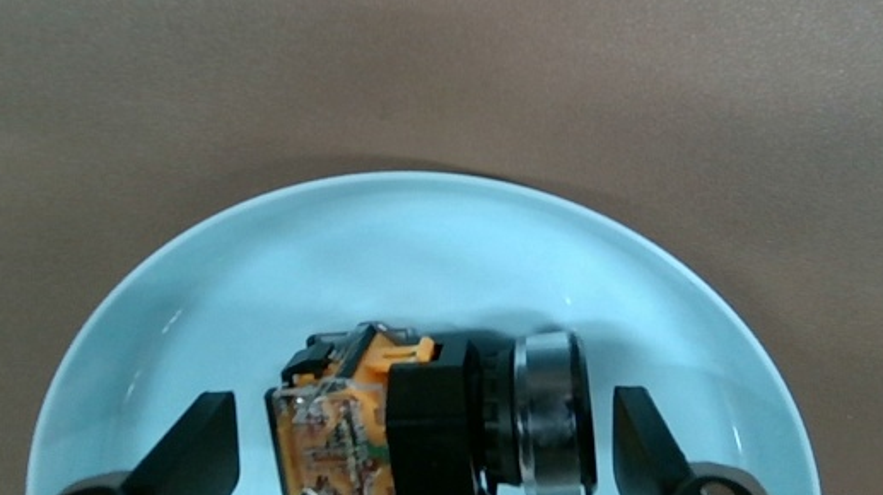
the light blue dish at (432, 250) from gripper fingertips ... 3.9cm
